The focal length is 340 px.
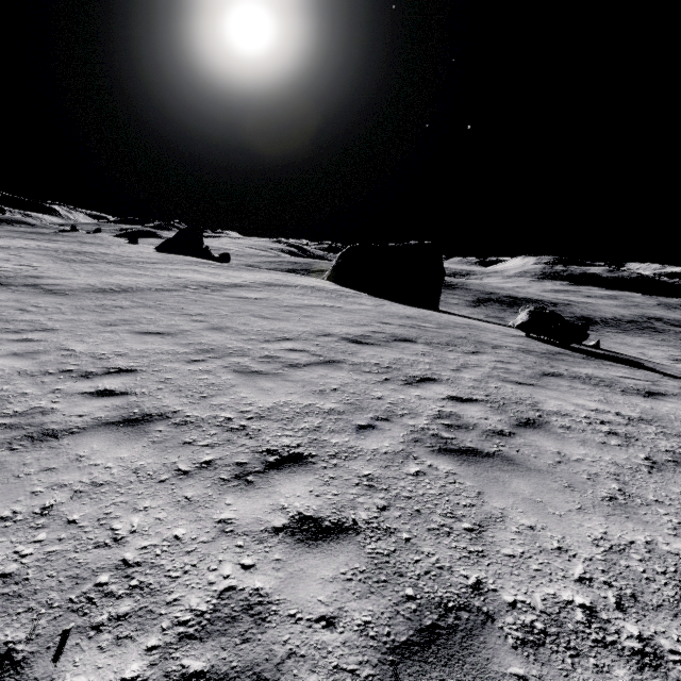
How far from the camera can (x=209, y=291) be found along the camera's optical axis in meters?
17.6

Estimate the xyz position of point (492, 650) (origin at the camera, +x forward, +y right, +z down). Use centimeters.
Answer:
(212, 94, 193)

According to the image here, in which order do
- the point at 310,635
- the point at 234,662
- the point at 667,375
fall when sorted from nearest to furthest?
the point at 234,662 < the point at 310,635 < the point at 667,375

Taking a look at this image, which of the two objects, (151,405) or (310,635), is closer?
(310,635)

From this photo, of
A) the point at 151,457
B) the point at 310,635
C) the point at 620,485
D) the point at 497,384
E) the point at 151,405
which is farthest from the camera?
the point at 497,384

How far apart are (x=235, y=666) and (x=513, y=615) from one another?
1.83 metres

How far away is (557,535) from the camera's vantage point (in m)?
3.12

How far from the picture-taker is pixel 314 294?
2064 cm

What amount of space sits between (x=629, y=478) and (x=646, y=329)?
3283 inches

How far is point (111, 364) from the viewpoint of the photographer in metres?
6.45

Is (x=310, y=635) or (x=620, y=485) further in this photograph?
(x=620, y=485)

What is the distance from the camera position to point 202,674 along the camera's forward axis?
1849 millimetres

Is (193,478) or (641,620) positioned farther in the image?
(193,478)

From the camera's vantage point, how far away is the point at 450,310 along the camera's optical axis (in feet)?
181

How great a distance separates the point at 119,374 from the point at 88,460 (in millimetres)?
2820

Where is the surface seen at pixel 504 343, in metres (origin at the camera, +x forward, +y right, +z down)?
(12.62, 6.09, 0.10)

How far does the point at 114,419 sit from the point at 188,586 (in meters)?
2.93

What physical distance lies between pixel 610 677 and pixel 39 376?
7.65 meters

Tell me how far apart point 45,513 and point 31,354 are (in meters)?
5.30

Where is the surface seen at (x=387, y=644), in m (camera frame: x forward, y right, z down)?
(2.09, 0.29, 1.86)

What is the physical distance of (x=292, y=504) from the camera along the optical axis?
10.4 ft

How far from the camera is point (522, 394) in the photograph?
6.88 metres

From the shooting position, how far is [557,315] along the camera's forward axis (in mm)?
14953
